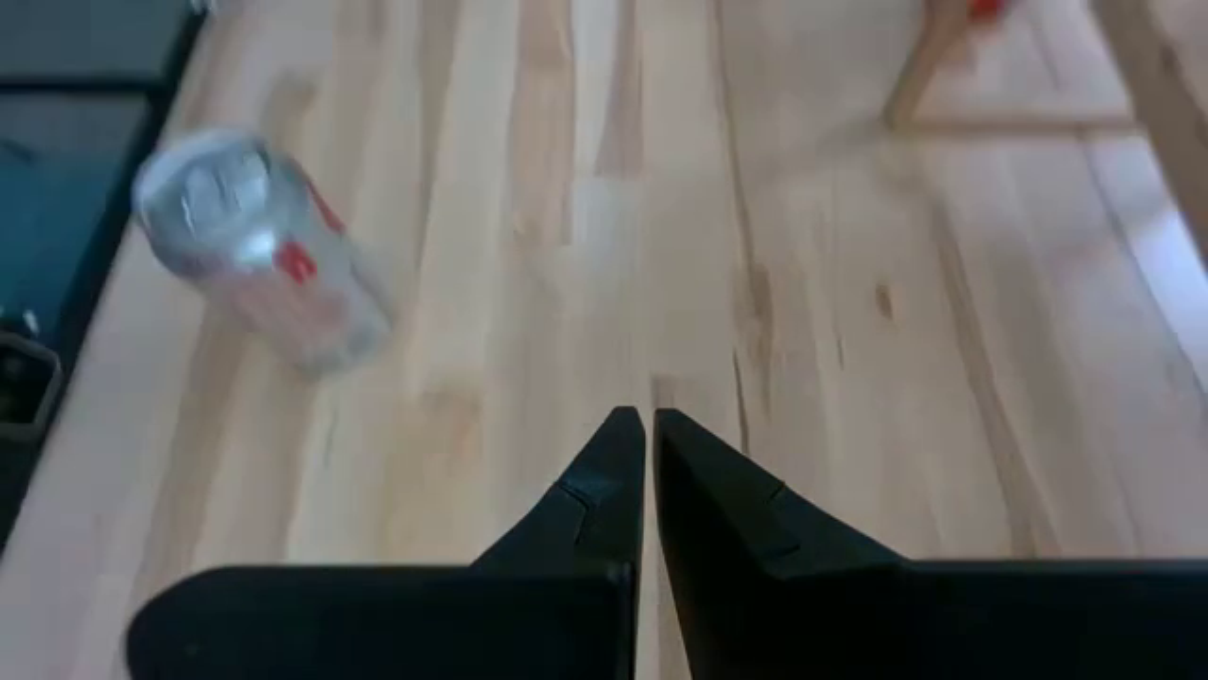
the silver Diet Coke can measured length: 0.128 metres
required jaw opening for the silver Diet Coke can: 0.060 metres
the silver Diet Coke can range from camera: 0.228 metres
